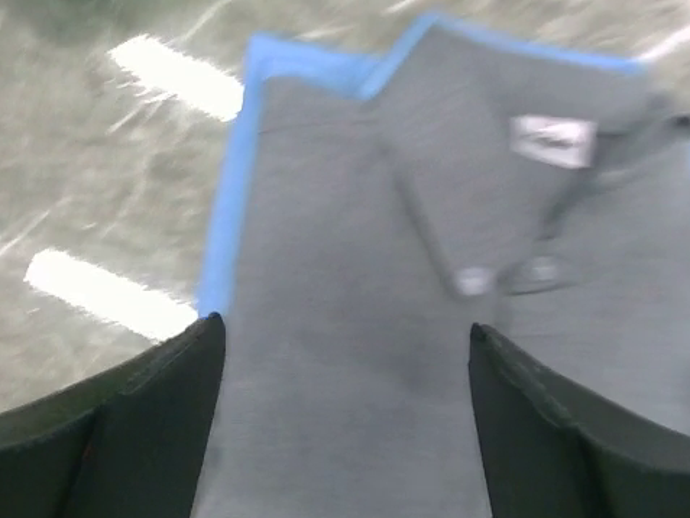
Q: How far is the spot at <350, 424> away from the spot at <303, 161>? I need it in cm. Just the number.
A: 12
Q: How far is the spot at <320, 346> from the spot at <113, 229>? I need it in cm. Just the number.
A: 12
Q: Distance of the spot at <113, 229> from the lens? I need it in cm. Just the number.
A: 28
Q: If I drew a straight line from the spot at <359, 411> to the spot at <495, 58>, how long would it be? I need it in cm. Just the number.
A: 19
Q: Quick one: depth of the spot at <320, 346>? I need it in cm. Just the number.
A: 25
